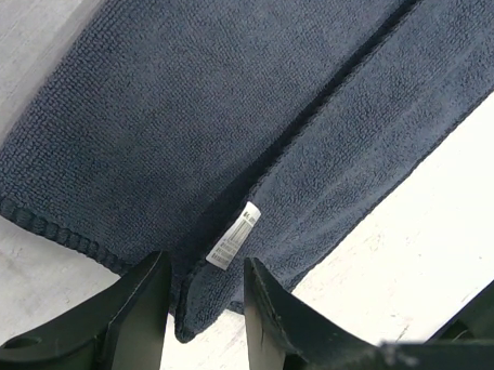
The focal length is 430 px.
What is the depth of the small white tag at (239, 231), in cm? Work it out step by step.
True size ≈ 2.7 cm
Endpoints: (214, 265), (257, 209)
Apparent size = √((257 − 214)² + (265 − 209)²) = 71 px
Distance from the camera = focal length × true size ÷ apparent size = 430 × 2.7 ÷ 71 = 16.4 cm
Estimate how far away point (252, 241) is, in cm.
17.1
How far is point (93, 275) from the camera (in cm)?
15.6
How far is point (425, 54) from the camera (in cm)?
16.6
